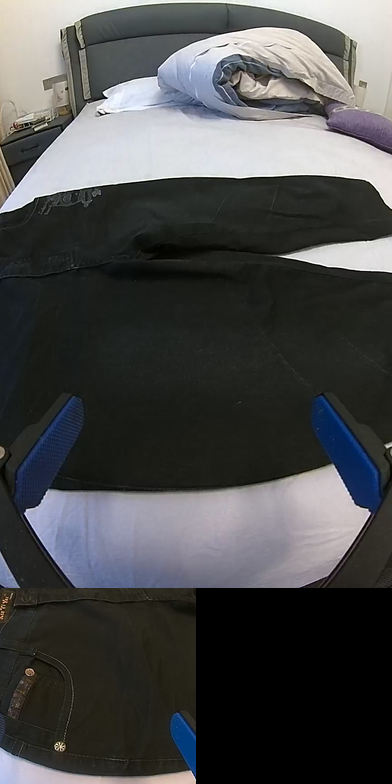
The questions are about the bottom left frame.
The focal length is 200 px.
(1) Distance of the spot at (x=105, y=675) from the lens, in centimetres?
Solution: The depth is 20 cm.
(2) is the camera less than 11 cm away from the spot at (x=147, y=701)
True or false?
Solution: False
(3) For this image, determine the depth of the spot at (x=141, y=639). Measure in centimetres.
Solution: That's 22 cm.
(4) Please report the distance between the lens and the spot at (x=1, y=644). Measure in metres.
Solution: Close to 0.21 m.
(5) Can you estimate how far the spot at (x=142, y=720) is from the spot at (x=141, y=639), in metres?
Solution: Straight line: 0.09 m.
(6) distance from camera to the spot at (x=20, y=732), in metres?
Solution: Its depth is about 0.17 m.
